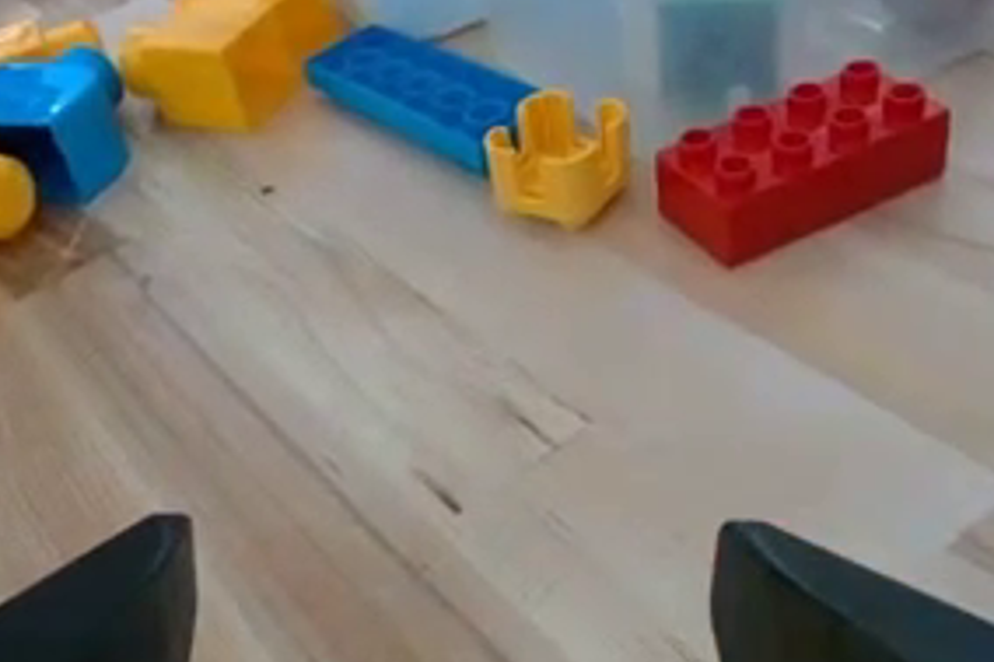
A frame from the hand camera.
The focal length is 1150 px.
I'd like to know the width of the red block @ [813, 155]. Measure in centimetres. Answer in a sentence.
The breadth of the red block @ [813, 155] is about 3.3 cm.
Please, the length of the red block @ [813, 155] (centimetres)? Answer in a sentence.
The longest measurement of the red block @ [813, 155] is around 6.9 cm.
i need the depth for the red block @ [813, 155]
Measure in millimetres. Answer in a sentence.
The red block @ [813, 155] is at a depth of 274 mm.
